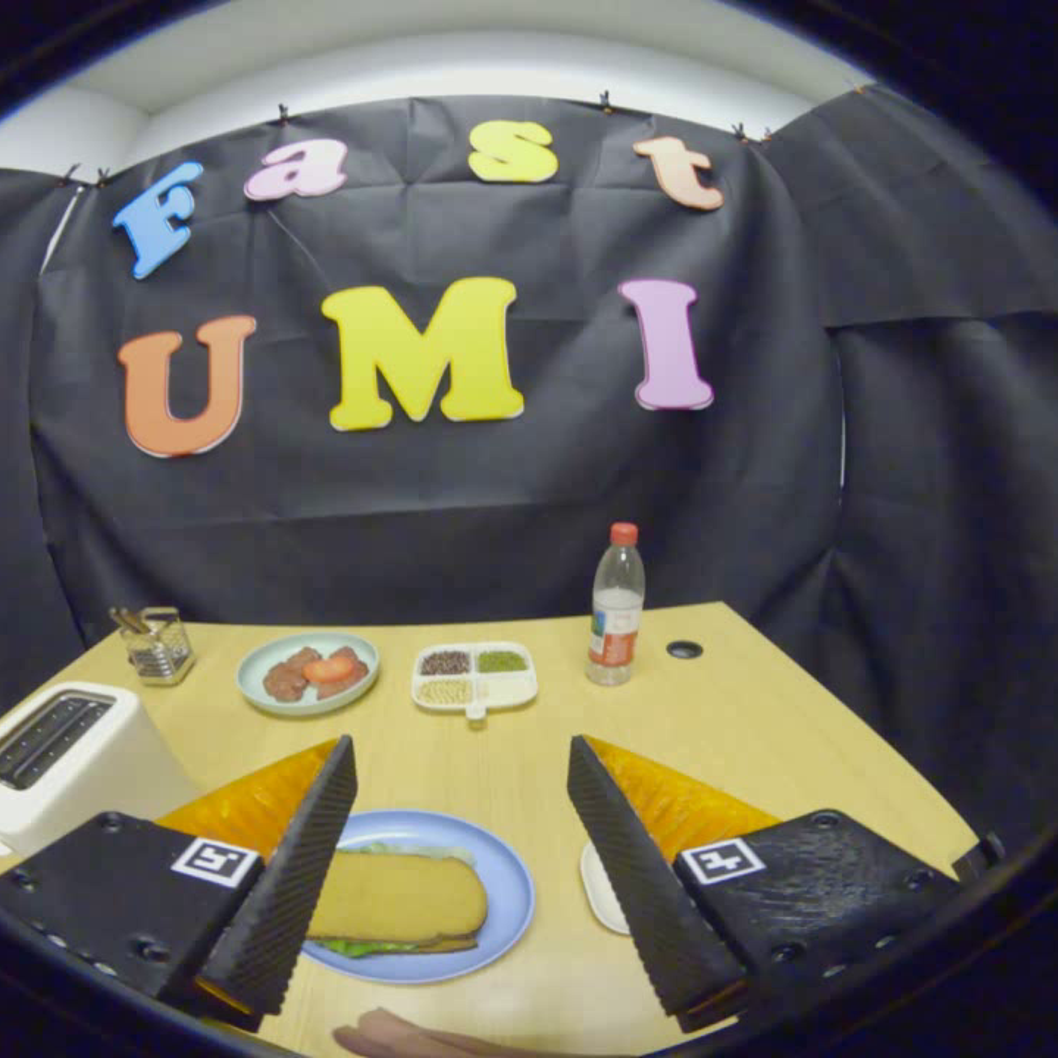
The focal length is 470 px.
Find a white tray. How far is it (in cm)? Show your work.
Pixel: (495, 688)
Edges: (410, 686), (536, 678)
Size in pixels = sqrt((536 - 410)^2 + (686 - 678)^2) = 126 px
True size ≈ 15.9 cm
Depth = focal length * true size / size in pixels = 470 * 15.9 / 126 = 59.3 cm
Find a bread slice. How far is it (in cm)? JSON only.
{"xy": [403, 886], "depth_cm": 25.9}
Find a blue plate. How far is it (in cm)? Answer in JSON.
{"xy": [403, 828], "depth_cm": 31.7}
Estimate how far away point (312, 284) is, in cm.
74.8
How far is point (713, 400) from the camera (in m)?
0.832
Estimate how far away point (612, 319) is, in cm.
78.6
